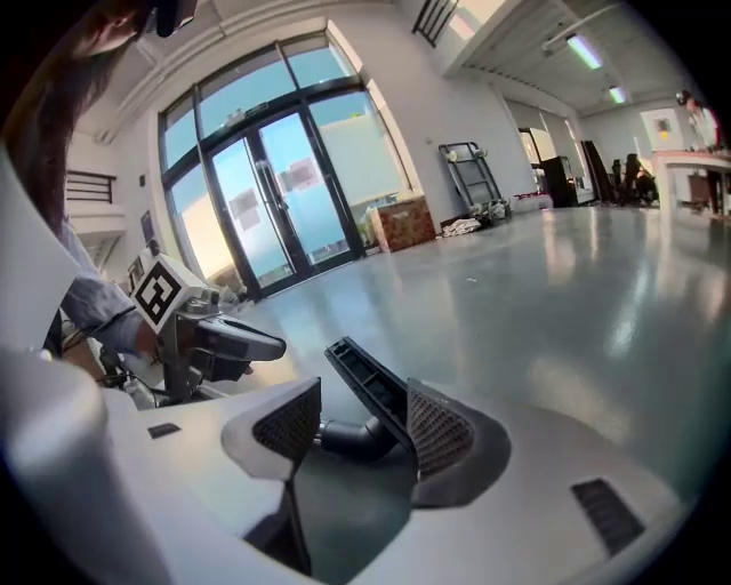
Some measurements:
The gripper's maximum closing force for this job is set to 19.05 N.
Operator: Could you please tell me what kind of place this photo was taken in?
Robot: A large indoor room with a shiny floor
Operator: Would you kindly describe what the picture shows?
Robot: A fisheye view shows a gripper with a long black part at its jaws, a person with a second device on the left, and a bright room with tall glass doors and a glossy grey floor.
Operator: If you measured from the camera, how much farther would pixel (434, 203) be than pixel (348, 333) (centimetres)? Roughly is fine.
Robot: About 144 centimetres.
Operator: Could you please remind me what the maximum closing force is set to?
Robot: 19.05 N
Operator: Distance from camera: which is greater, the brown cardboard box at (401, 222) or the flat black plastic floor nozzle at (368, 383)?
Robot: The brown cardboard box.
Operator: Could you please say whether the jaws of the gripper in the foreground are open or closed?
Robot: Partly open
